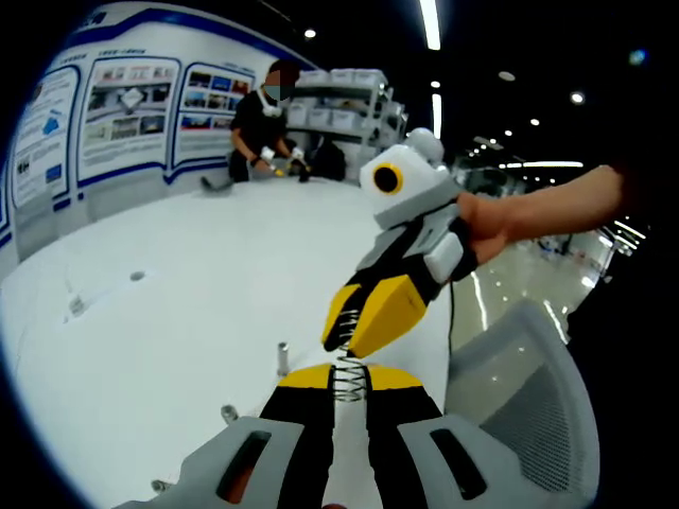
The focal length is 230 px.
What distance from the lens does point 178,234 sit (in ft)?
1.702

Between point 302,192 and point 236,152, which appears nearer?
point 302,192

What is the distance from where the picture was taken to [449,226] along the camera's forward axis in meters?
0.145

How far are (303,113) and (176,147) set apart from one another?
1.506 m

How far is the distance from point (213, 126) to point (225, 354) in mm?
2477

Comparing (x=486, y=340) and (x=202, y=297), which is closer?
(x=486, y=340)

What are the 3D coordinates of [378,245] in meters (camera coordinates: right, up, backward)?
(0.031, 0.012, -0.195)

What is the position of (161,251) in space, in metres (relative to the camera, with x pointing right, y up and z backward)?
(-0.450, 0.020, -0.426)

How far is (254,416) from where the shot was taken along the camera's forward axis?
19.4cm

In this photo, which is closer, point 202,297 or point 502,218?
point 502,218

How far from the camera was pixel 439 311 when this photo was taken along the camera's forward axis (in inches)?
17.49

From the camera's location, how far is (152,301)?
0.951 feet

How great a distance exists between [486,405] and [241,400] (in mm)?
325

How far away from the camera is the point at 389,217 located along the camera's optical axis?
0.649 ft

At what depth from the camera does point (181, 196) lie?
2.747 ft

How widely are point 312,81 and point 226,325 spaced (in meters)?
2.861

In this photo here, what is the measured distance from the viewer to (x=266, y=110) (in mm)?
1153

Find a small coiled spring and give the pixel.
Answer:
(349, 375)
